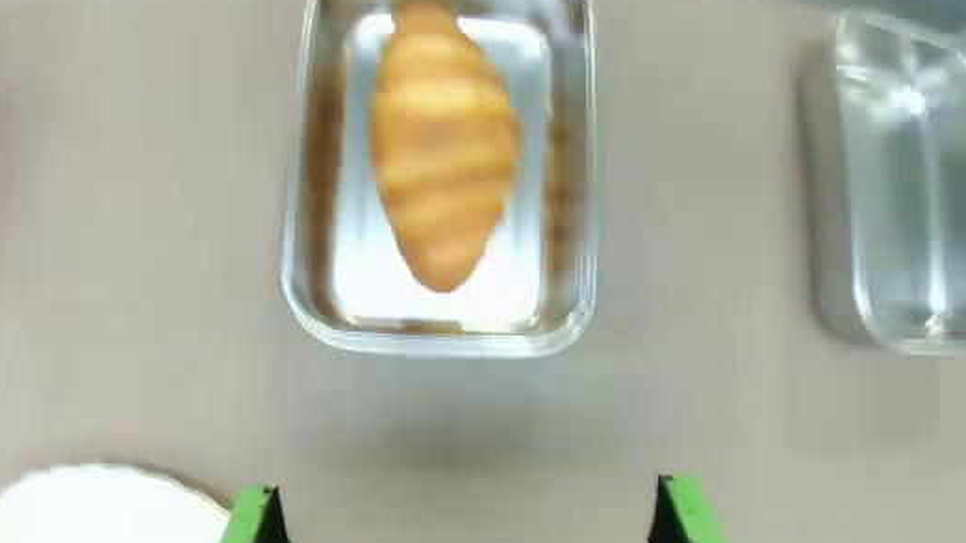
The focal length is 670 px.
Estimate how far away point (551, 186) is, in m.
0.318
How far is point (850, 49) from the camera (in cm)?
30.6
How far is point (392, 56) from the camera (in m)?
0.290
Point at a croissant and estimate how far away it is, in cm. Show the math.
Pixel: (440, 167)
Opposite edges: (371, 145), (518, 145)
Size in the image = 518 - 371 = 147 px
True size ≈ 6.5 cm
Distance from the camera = focal length × true size / size in the image = 670 × 6.5 / 147 = 29.6 cm
